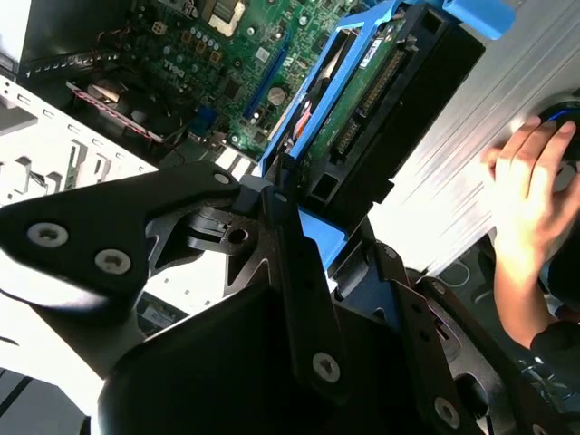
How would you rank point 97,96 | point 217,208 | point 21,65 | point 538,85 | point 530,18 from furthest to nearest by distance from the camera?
point 538,85
point 530,18
point 97,96
point 21,65
point 217,208

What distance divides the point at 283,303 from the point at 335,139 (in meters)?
0.070

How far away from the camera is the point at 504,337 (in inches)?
28.20

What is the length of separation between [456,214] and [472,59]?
413mm

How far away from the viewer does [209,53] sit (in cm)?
40.7

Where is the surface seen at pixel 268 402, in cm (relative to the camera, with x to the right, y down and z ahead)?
(-0.4, 3.3, 6.3)

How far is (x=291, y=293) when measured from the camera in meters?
0.079

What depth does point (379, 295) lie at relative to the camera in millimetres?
107

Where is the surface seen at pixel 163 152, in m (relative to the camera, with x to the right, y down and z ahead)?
(-0.116, -0.059, 0.332)

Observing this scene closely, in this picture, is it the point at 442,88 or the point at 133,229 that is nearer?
the point at 133,229

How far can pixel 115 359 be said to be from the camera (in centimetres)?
6.3

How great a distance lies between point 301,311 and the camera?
0.076m

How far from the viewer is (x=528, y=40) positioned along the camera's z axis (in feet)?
1.228

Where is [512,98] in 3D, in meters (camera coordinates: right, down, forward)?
(0.254, -0.134, 0.404)

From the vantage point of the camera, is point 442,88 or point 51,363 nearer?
point 51,363

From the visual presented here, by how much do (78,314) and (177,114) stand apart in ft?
1.128

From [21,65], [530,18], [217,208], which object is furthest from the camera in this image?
[530,18]

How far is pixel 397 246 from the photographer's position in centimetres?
52.0

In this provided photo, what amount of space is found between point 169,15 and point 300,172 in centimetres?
34.5

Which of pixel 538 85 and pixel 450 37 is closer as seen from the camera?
pixel 450 37

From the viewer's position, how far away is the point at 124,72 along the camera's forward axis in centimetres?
37.3

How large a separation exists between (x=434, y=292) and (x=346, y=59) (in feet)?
0.333

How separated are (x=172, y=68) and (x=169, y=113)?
3.51 inches
